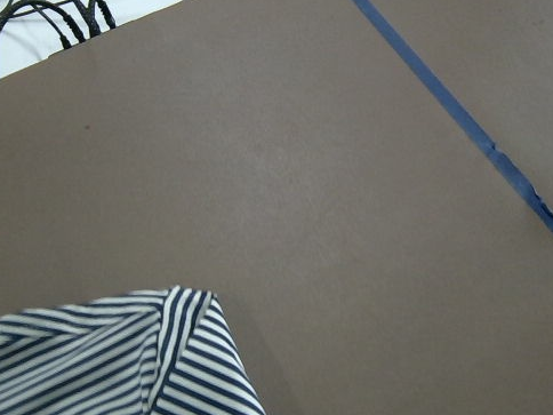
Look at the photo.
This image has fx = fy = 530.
### Could you estimate how far pixel (304, 223) is from the camera, in millimeters? Format: JSON
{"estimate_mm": 308}

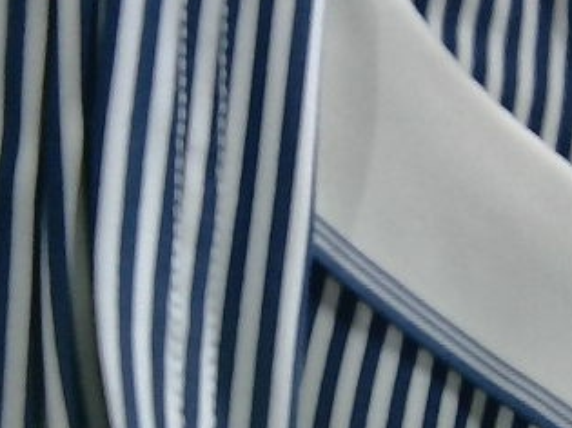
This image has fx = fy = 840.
### Could you estimate how far pixel (135, 332) is from the camera, in millimeters? Format: JSON
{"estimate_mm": 128}

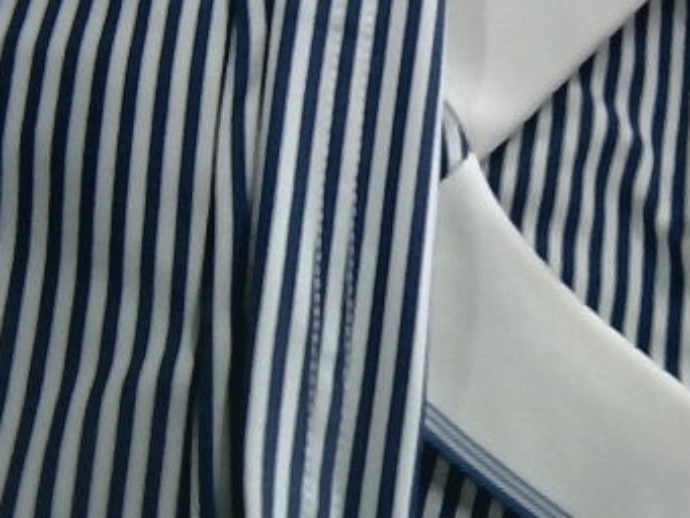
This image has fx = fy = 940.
### Could you estimate how far pixel (330, 49) is from the camera, in millimeters? Format: JSON
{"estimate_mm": 195}

